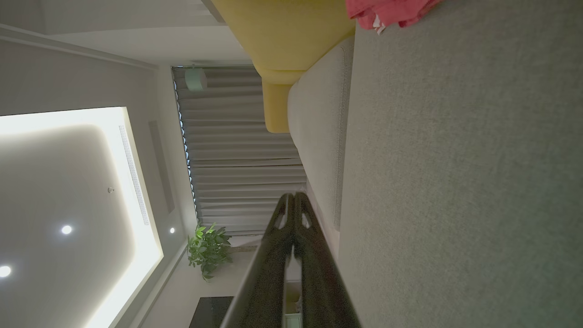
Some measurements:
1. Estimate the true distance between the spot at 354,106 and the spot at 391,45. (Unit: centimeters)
12.4 cm
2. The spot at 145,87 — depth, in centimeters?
307.4 cm
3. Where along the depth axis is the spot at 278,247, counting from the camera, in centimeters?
7.2 cm
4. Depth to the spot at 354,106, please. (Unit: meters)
0.334 m
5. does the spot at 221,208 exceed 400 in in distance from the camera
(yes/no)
no
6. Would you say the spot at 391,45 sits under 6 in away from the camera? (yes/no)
no
